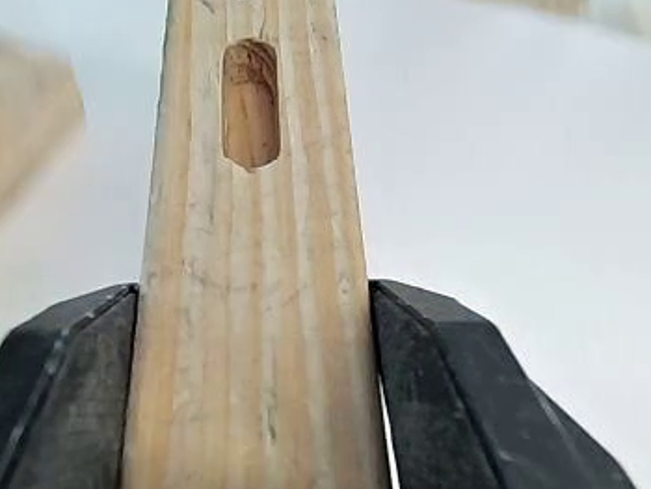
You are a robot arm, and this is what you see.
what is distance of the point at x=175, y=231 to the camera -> 101 mm
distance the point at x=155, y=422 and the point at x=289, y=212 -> 46 mm
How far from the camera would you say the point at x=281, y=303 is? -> 96 mm
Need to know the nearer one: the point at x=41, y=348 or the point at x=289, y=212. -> the point at x=41, y=348
